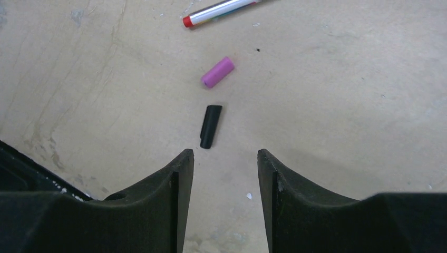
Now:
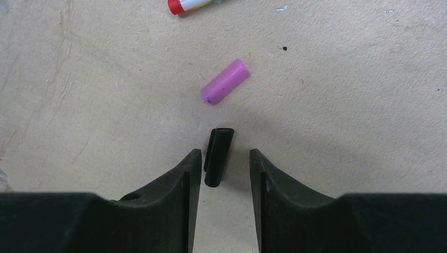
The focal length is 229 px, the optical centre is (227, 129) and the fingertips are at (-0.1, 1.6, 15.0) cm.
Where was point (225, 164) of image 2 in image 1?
[216, 132]
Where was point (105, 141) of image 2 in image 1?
[131, 116]
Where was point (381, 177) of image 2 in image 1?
[329, 144]
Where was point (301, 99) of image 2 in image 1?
[270, 85]
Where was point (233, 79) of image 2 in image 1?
[223, 69]
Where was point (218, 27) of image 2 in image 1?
[215, 36]
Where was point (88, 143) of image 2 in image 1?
[119, 118]
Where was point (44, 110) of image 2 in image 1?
[91, 93]
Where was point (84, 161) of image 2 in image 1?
[113, 132]
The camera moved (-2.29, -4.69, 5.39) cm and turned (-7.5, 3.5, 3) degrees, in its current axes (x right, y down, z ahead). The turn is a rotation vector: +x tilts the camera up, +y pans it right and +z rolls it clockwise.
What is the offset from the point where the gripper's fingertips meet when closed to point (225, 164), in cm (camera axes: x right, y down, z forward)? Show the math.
Same point in image 1: (216, 132)
Lens distortion: small
With the camera's turn undone = (216, 132) rotated by (7.5, -3.5, -3) degrees = (201, 103)
Parallax in y = 103 - 164 = -61 px
Pixels from centre = 103 - 129 = -26 px
Depth = (focal length * move down - pixels from centre * move ahead) / parallax = (229 * (-4.69) - (-26) * 5.39) / (-61) = (-1074.01 - (-140.14)) / (-61) = -933.87 / (-61) = 15.3 cm
Right of the camera = (x - centre x) * depth / focal length = (225 - 227) * 15.3 / 229 = -0.1 cm
Down from the camera = (y - centre y) * depth / focal length = (164 - 129) * 15.3 / 229 = 2.3 cm
Offset = (right, down, depth) - fingertips = (-0.1, 2.3, 15.3) - (-0.1, 1.6, 15.0) = (0.0, 0.7, 0.3) cm
Would the fingertips close on that exact spot? yes
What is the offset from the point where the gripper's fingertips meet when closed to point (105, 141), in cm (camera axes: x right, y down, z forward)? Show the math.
Same point in image 1: (131, 116)
Lens distortion: small
With the camera's turn undone = (131, 116) rotated by (7.5, -3.5, -3) degrees = (111, 90)
Parallax in y = 90 - 141 = -51 px
Pixels from centre = 90 - 129 = -39 px
Depth = (focal length * move down - pixels from centre * move ahead) / parallax = (229 * (-4.69) - (-39) * 5.39) / (-51) = (-1074.01 - (-210.21)) / (-51) = -863.8 / (-51) = 16.9 cm
Right of the camera = (x - centre x) * depth / focal length = (105 - 227) * 16.9 / 229 = -9.0 cm
Down from the camera = (y - centre y) * depth / focal length = (141 - 129) * 16.9 / 229 = 0.9 cm
Offset = (right, down, depth) - fingertips = (-9.0, 0.9, 16.9) - (-0.1, 1.6, 15.0) = (-8.9, -0.7, 1.9) cm
Would the fingertips close on that exact spot? no
